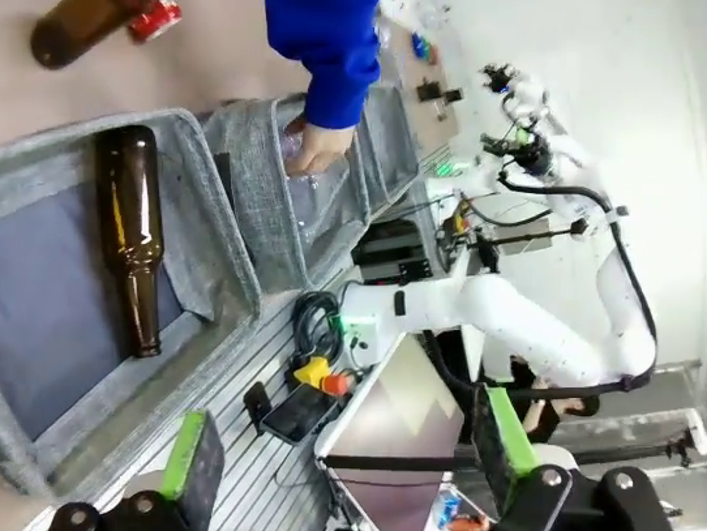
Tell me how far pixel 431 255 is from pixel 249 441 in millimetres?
1551

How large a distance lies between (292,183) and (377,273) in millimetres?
1615

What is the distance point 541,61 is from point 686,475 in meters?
3.04

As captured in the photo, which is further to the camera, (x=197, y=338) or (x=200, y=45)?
(x=200, y=45)

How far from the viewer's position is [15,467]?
200 millimetres

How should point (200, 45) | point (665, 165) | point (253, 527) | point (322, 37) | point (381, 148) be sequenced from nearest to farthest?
1. point (322, 37)
2. point (200, 45)
3. point (253, 527)
4. point (381, 148)
5. point (665, 165)

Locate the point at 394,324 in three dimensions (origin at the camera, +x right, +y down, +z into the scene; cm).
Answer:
(9.1, 12.9, 103.4)

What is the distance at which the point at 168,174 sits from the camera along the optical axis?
1.406 feet

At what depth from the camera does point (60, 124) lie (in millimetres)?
339

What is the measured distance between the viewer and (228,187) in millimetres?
478

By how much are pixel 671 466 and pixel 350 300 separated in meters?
2.87

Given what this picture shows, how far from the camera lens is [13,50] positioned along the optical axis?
291mm

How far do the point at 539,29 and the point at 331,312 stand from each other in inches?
117.17

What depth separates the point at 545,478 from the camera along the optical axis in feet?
0.30

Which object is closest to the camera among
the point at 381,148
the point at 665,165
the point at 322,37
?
the point at 322,37

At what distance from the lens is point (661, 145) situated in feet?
9.43

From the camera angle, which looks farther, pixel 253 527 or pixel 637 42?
pixel 637 42

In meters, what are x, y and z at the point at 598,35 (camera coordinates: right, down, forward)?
(1.750, -1.639, 2.780)

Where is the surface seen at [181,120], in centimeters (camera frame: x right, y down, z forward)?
(-15.1, -13.1, 39.0)

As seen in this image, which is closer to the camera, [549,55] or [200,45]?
[200,45]

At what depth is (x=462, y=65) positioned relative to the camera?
10.599 ft

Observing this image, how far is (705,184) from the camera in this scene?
9.220ft

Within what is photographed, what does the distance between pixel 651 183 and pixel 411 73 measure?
7.243 feet
